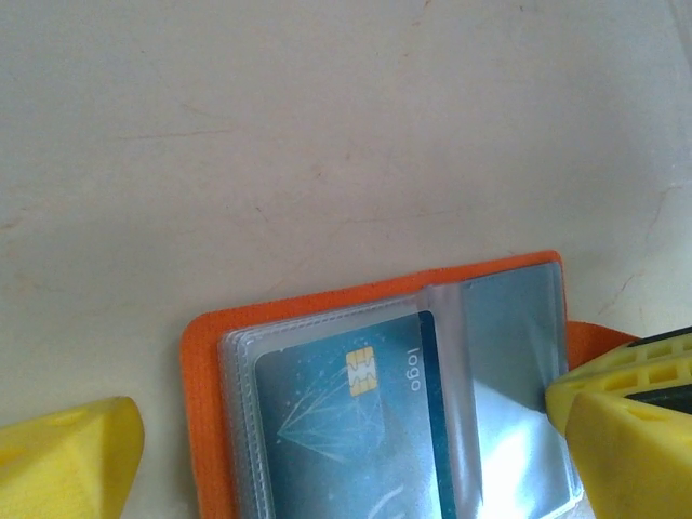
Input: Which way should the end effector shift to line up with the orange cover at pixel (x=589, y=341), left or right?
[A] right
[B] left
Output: [A] right
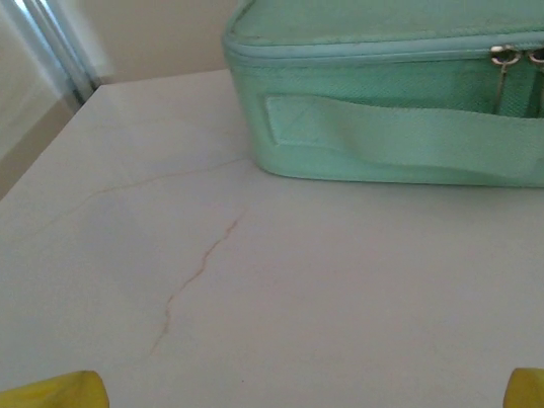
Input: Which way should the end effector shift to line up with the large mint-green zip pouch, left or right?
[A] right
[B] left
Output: [A] right
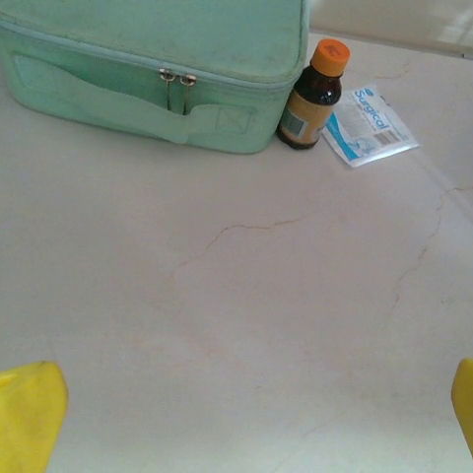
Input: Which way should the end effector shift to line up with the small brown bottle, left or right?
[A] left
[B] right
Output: [B] right
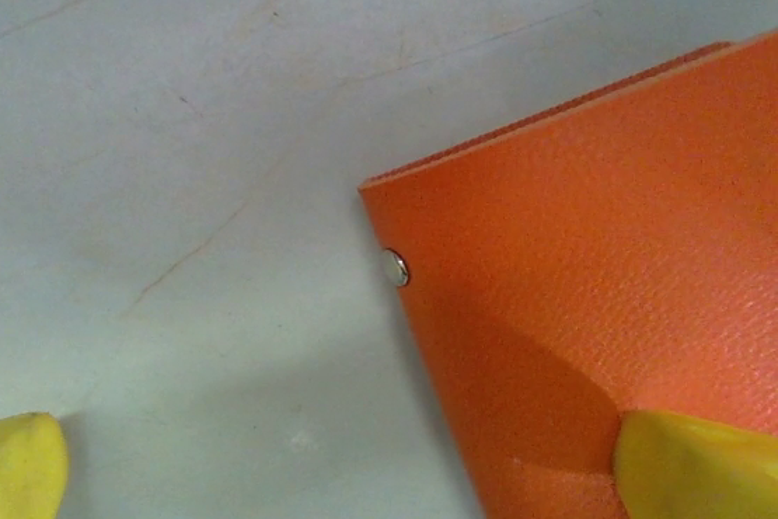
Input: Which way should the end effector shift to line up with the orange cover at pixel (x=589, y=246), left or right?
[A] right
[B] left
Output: [A] right
